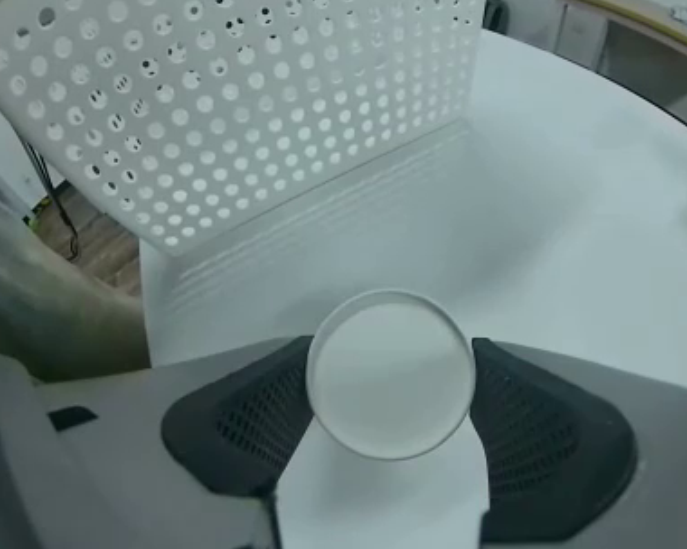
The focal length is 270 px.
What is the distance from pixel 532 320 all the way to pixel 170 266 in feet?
0.866

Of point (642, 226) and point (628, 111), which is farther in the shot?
point (628, 111)

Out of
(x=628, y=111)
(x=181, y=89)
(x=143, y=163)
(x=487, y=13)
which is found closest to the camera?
(x=181, y=89)

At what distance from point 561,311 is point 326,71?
0.211m

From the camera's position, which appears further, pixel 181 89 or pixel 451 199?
pixel 451 199

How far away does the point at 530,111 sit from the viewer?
20.4 cm

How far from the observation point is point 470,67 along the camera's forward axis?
177 millimetres

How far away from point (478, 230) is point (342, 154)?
120mm

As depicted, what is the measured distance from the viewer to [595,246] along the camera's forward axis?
0.141 meters

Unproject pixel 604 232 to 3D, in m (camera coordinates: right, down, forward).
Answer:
(0.185, -0.020, 0.142)

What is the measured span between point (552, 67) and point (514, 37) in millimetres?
2472

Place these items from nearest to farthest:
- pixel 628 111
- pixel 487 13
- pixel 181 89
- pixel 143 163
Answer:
1. pixel 181 89
2. pixel 143 163
3. pixel 628 111
4. pixel 487 13

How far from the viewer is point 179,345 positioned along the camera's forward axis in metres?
0.189

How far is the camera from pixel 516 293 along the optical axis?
14.8 centimetres

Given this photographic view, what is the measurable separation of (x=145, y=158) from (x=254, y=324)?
0.402 feet

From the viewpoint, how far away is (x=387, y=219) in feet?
0.631

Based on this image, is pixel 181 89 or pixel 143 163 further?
pixel 143 163

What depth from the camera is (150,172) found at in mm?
150

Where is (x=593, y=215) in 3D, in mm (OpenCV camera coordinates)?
(184, -34, 148)

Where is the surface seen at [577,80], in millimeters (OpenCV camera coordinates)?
(293, -233, 208)

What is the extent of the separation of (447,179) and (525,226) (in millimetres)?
70

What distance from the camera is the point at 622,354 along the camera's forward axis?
0.372ft

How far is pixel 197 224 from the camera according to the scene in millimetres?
198
